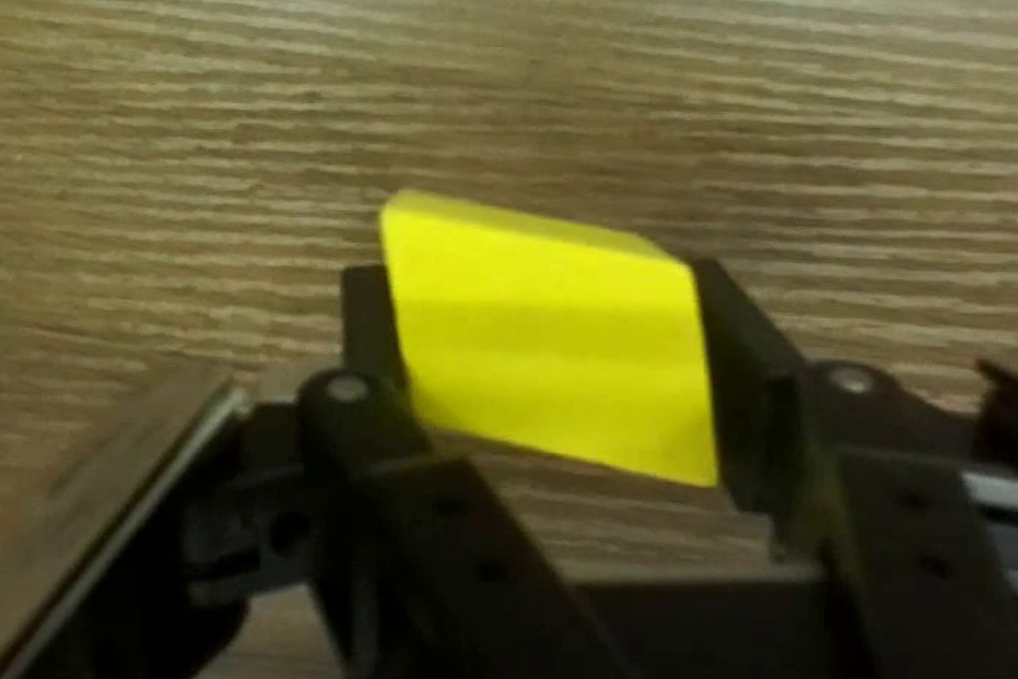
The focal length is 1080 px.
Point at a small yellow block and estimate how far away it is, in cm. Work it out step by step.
Location: (556, 337)
Opposite edges: (393, 305), (707, 368)
Size in the image = √((707 - 393)² + (368 - 305)²) = 320 px
Physical size ≈ 4.3 cm
Depth = focal length × physical size / size in the image = 1080 × 4.3 / 320 = 14.5 cm
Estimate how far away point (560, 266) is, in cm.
14.5
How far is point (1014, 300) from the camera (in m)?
0.176
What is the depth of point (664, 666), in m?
0.085
